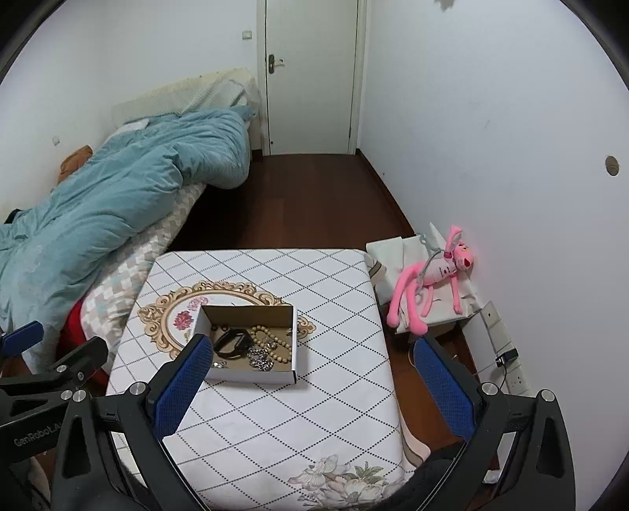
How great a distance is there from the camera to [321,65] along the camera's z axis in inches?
62.71

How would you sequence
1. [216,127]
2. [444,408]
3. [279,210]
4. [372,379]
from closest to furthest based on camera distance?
[444,408]
[372,379]
[216,127]
[279,210]

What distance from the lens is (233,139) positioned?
1.273 metres

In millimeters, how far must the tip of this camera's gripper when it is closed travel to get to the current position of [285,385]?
308

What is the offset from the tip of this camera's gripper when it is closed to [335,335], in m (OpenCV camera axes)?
(0.044, 0.095, 0.325)

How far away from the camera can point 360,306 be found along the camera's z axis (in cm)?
50.3

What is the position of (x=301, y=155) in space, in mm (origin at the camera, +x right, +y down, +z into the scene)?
(-111, -1128, 2266)

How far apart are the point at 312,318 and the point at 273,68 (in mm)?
2184

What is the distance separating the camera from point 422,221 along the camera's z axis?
3.818 feet

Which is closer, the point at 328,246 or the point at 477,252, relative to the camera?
the point at 477,252

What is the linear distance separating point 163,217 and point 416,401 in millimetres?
1118

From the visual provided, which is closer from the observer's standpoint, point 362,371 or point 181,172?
point 362,371

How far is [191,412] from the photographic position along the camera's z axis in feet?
1.081

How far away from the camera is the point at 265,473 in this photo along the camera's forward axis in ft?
0.886

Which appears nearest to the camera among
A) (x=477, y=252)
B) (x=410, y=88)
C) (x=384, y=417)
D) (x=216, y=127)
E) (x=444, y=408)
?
(x=444, y=408)

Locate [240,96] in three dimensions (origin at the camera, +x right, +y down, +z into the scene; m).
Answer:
(-0.613, -1.451, 1.627)

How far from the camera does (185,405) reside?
0.240 ft

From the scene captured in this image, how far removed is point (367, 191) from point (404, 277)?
1105 mm

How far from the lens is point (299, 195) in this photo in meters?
1.691

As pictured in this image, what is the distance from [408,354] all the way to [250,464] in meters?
0.769

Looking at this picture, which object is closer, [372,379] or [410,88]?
[372,379]

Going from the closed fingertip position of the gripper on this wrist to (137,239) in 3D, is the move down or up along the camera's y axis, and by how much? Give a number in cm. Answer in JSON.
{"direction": "up", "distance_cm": 12.2}

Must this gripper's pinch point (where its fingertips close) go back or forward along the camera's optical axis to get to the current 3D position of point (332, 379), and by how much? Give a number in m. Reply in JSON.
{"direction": "forward", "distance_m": 0.264}

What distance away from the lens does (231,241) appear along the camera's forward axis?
4.363ft

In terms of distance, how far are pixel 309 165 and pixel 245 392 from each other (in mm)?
2081

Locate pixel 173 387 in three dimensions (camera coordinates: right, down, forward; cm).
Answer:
(-4.9, 4.3, 6.8)

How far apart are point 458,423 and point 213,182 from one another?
1.217 m
